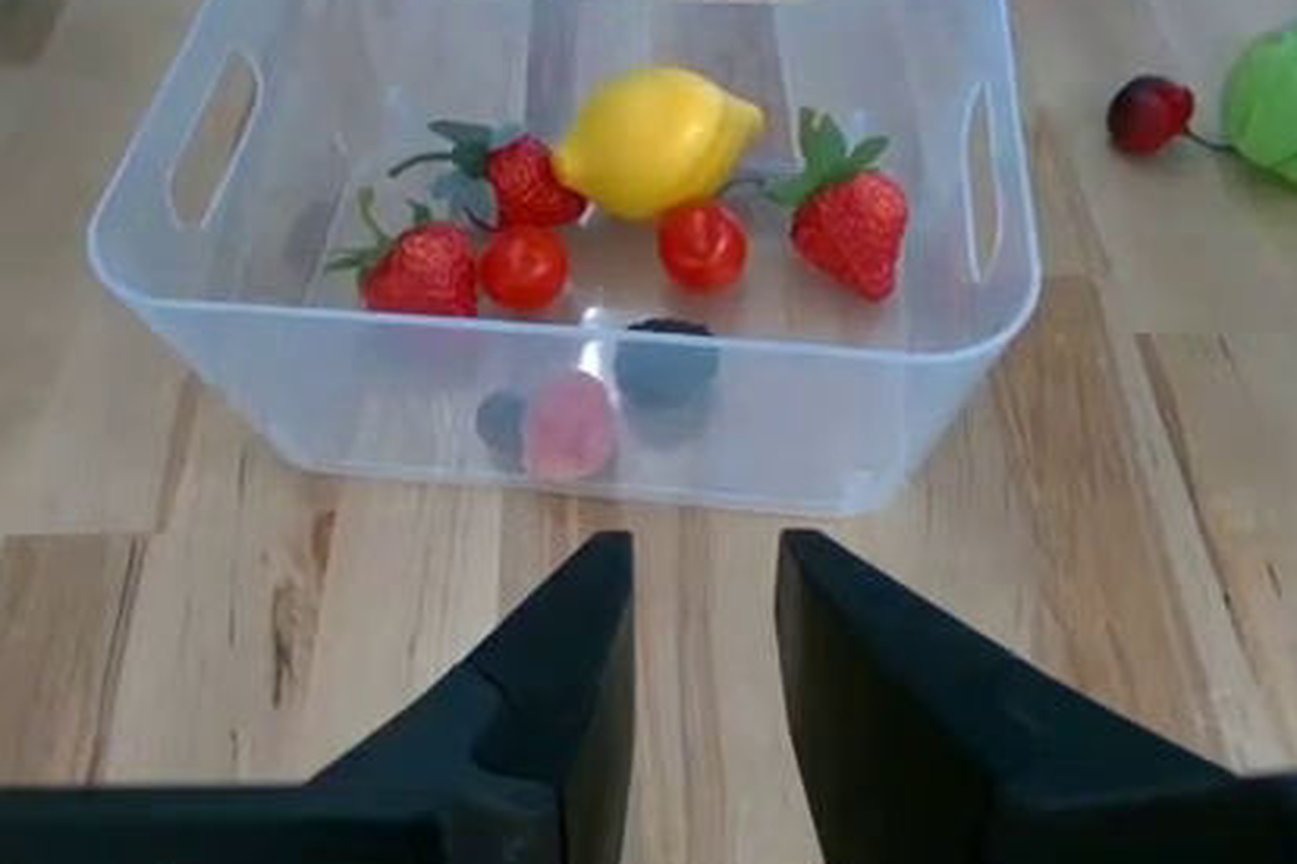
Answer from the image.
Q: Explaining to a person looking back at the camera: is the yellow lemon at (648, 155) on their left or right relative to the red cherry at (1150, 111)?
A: right
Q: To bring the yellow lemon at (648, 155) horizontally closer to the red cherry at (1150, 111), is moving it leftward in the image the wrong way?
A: yes
